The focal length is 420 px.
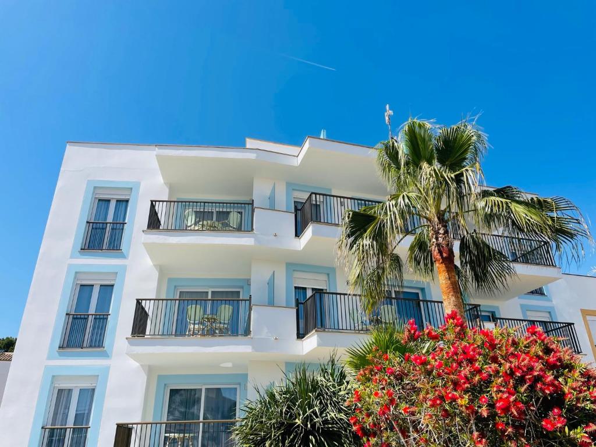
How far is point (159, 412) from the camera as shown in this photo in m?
12.0

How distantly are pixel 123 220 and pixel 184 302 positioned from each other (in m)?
3.71

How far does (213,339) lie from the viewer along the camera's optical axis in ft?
37.9

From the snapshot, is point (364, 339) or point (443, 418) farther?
point (364, 339)

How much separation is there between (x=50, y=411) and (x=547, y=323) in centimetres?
1784

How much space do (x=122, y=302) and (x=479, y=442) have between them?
1085 centimetres

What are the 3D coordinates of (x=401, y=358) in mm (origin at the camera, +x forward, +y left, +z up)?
(7496, -1853, -2428)

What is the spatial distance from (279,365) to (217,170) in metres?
7.02

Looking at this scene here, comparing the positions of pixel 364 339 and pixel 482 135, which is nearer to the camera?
pixel 482 135

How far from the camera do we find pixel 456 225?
1409 centimetres

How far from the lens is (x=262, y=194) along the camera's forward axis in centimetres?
1509

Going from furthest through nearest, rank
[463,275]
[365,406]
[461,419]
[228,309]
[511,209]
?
[228,309], [463,275], [511,209], [365,406], [461,419]

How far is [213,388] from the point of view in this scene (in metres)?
12.7

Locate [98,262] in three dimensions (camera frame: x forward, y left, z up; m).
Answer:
(13.52, 6.45, -1.25)

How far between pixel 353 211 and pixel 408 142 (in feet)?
6.94

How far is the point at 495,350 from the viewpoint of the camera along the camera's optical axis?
19.4 ft

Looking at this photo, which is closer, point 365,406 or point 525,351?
point 525,351

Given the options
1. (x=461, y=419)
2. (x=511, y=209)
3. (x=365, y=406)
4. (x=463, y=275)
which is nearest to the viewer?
(x=461, y=419)

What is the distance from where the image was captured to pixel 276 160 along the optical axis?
14.8 m

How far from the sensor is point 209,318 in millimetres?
12562

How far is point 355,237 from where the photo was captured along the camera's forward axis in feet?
33.6

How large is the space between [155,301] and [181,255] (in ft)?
5.34

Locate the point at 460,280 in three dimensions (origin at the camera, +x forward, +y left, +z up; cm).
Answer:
(1106, -429, -152)
